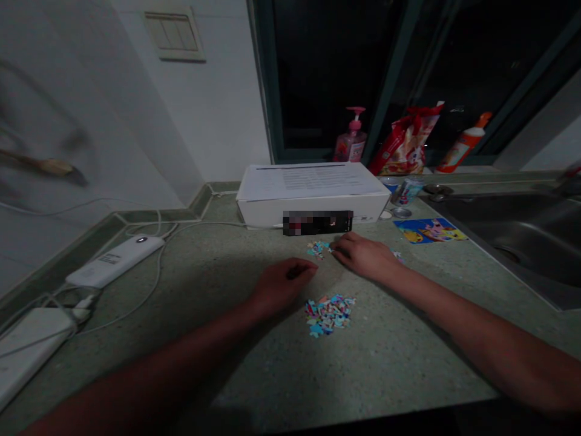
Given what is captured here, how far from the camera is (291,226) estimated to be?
0.433 metres

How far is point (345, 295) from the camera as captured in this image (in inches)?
12.95

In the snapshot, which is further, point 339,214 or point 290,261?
point 339,214

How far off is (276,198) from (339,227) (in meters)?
0.183

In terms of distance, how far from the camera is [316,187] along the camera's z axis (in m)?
0.437

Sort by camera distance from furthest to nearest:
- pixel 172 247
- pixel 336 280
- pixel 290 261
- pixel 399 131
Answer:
pixel 399 131 → pixel 172 247 → pixel 336 280 → pixel 290 261

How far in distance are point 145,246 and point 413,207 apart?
71.1cm

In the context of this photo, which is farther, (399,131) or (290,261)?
(399,131)

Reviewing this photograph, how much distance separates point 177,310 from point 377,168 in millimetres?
724

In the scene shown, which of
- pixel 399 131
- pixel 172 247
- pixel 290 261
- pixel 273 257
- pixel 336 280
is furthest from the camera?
pixel 399 131

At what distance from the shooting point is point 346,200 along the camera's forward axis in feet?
1.363

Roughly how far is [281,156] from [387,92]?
1.327 feet

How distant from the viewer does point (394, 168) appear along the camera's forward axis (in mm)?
589

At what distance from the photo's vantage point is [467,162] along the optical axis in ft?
2.463

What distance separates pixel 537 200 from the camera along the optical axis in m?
0.594

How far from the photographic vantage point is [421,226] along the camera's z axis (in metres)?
0.468

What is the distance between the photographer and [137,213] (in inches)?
20.18

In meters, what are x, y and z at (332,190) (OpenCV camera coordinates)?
(0.099, -0.082, 0.421)

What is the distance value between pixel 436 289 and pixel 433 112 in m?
0.638

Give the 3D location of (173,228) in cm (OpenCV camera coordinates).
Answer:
(-29.5, 3.5, 50.9)

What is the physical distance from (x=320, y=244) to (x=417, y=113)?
56.0 cm

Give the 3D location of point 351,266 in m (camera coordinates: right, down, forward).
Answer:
(0.119, 0.123, 0.352)
